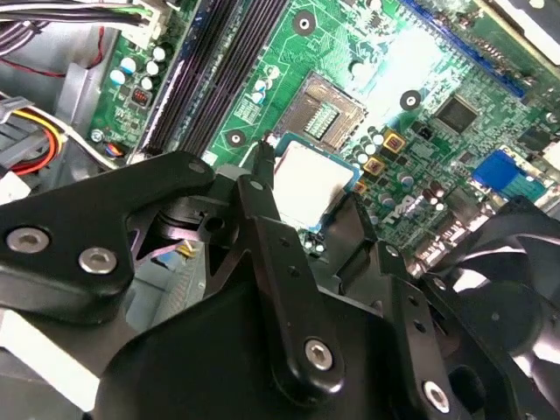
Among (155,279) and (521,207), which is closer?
(521,207)

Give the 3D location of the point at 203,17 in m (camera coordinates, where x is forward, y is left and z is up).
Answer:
(0.166, 0.037, 0.092)

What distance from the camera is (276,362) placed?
0.06m

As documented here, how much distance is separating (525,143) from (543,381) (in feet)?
0.44

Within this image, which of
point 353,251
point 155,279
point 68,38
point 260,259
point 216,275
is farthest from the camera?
point 155,279

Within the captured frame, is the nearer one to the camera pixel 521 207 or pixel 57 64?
pixel 521 207

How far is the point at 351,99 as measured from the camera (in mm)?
199

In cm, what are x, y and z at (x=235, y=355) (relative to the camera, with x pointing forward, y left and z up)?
(6.3, 0.8, -2.7)

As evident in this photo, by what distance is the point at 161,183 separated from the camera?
9.2 centimetres

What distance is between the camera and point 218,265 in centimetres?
10.9

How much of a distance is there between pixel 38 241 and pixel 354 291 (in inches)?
3.54

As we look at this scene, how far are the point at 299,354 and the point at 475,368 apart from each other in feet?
0.20

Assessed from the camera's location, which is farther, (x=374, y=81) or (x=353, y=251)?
(x=374, y=81)

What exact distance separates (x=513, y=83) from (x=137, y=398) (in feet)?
0.71

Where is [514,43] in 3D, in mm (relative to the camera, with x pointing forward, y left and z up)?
(124, -85, 60)

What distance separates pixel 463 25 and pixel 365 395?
143mm

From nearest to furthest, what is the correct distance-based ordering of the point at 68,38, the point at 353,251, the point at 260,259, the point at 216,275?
the point at 260,259 → the point at 216,275 → the point at 353,251 → the point at 68,38

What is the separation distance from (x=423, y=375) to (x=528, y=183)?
0.18 metres

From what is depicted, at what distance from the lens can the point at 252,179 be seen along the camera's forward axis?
114mm

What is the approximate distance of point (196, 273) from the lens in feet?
0.66

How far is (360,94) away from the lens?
200 millimetres

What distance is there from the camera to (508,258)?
18.0 cm

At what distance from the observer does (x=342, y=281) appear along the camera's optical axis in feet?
0.42
